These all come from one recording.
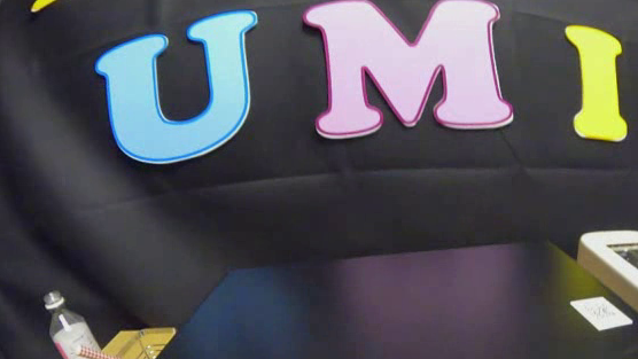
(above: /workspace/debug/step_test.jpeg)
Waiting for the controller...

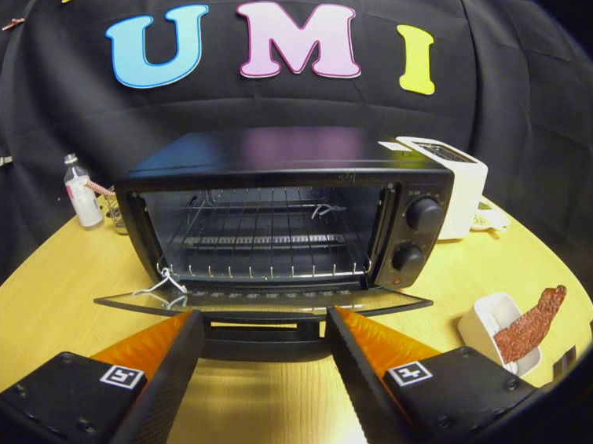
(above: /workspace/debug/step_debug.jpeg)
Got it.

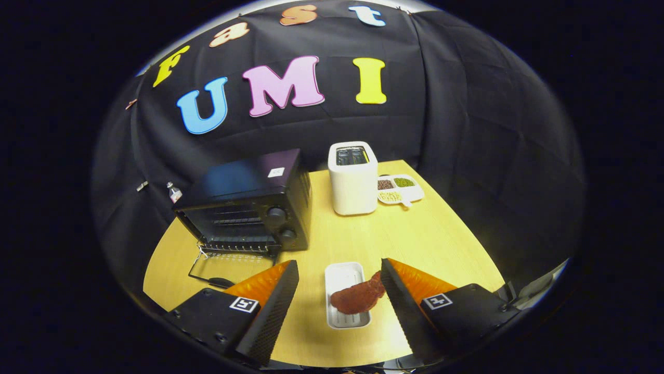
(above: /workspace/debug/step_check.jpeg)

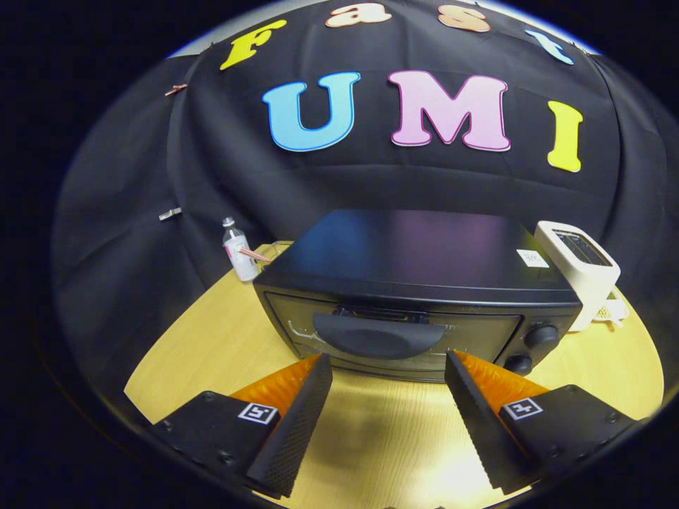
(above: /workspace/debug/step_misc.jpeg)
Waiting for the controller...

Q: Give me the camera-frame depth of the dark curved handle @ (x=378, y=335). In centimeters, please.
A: 17
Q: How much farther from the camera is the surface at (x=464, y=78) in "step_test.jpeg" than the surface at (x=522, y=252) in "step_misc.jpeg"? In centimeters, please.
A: 46
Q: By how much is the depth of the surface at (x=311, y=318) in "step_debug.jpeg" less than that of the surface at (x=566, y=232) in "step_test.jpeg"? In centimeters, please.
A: 52
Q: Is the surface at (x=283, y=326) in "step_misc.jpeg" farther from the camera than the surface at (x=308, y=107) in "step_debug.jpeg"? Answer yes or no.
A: no
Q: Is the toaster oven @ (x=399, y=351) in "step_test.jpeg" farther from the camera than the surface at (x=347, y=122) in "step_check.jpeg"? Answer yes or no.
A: no
